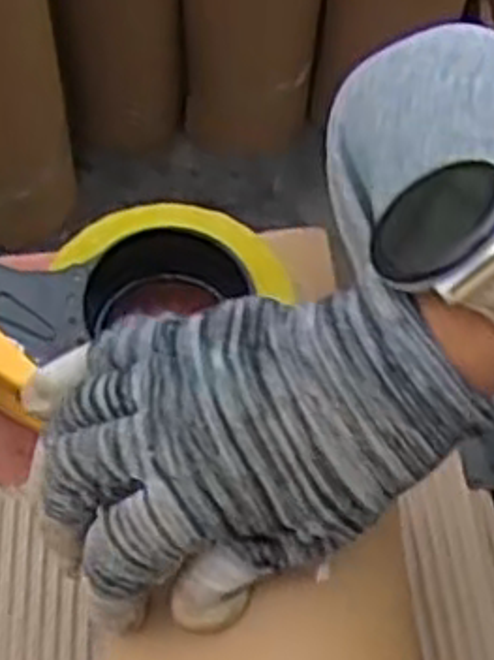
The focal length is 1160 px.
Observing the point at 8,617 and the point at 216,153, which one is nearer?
the point at 8,617

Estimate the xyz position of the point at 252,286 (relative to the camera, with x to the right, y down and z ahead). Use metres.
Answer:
(0.002, -0.019, 0.513)

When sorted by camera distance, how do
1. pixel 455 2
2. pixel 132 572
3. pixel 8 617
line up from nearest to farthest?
1. pixel 132 572
2. pixel 8 617
3. pixel 455 2

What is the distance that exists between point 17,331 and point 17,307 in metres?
0.01

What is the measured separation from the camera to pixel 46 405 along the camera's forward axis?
376 millimetres

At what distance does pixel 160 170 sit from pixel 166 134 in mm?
27

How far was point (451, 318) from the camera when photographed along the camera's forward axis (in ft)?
1.02

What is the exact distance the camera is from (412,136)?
0.49 meters

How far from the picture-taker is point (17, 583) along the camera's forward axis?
1.397ft

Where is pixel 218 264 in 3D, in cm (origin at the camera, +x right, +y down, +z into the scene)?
(-1.3, -2.9, 51.7)

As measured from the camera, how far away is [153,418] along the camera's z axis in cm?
33.0

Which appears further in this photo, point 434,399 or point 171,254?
point 171,254

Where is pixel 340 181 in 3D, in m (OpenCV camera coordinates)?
(0.041, -0.066, 0.519)

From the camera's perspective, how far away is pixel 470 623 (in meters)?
0.44

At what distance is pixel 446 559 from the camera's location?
1.456 ft

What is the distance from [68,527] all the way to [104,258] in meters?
0.20

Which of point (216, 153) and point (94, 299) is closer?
point (94, 299)

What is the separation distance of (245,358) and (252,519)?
45mm

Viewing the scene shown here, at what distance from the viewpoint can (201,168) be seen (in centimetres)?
87.7

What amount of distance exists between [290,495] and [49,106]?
0.50 m

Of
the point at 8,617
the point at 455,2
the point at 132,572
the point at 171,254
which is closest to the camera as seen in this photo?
the point at 132,572

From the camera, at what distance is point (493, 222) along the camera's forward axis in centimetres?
31.2

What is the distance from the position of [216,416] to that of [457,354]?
0.07 metres
